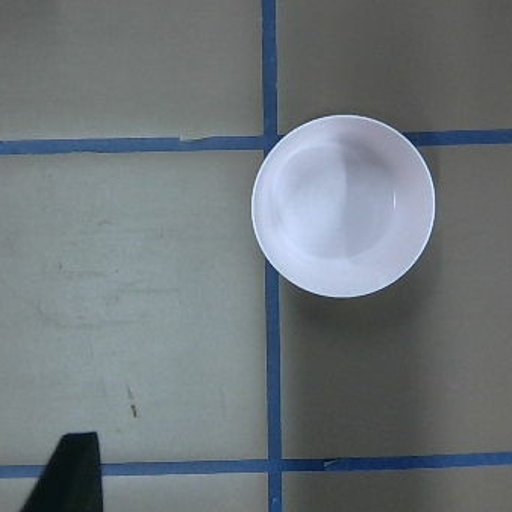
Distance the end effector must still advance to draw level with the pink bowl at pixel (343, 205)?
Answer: 33.9 centimetres
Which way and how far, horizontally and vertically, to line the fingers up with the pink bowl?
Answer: right by 4.7 centimetres, up by 1.0 centimetres
